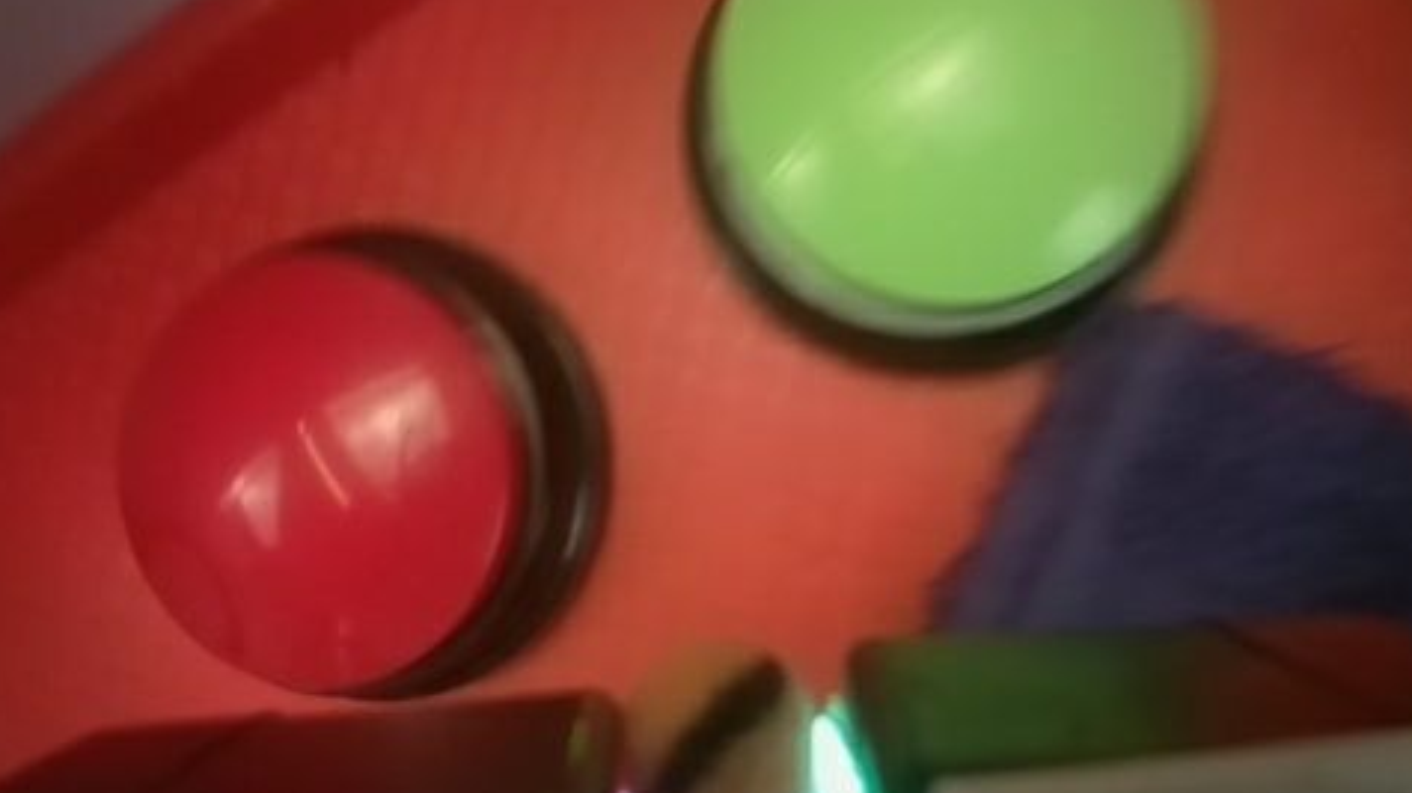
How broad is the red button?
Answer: Around 6.7 centimeters
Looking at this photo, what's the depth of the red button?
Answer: Around 14.9 centimeters
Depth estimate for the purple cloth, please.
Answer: Around 15.1 centimeters
